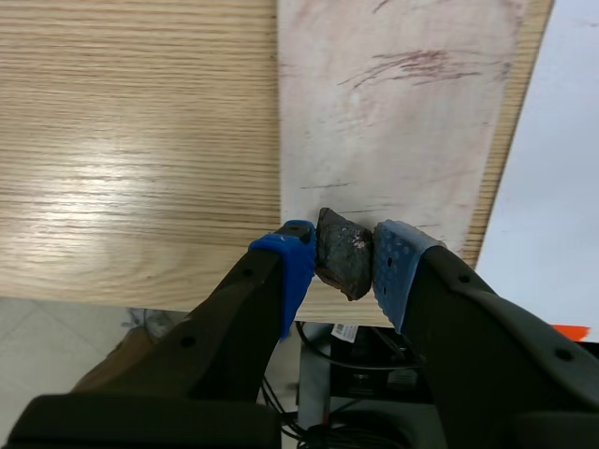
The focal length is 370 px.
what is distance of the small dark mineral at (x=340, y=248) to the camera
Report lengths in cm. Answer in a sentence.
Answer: Along the camera's viewing axis, the small dark mineral at (x=340, y=248) is 14.4 centimeters out.
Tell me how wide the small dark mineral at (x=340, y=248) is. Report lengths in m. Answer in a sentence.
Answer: Side to side, the width of the small dark mineral at (x=340, y=248) is about 0.022 meters.
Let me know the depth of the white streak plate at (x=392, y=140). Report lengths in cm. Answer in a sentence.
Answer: In camera coordinates, the white streak plate at (x=392, y=140) has a depth of 10.8 centimeters.
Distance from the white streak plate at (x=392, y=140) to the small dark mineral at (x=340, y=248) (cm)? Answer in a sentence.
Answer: The distance of the small dark mineral at (x=340, y=248) from the white streak plate at (x=392, y=140) is about 5.0 centimeters.
